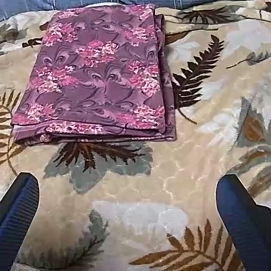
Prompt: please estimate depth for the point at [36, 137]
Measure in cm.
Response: Roughly 37.8 cm.

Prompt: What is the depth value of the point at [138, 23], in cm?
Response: About 46.3 cm from the camera.

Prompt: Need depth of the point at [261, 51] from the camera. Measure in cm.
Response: I'd say 45.0 cm.

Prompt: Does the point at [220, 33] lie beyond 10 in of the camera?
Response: yes

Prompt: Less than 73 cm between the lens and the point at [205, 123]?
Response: yes

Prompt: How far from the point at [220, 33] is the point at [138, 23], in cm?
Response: Roughly 17.0 cm.

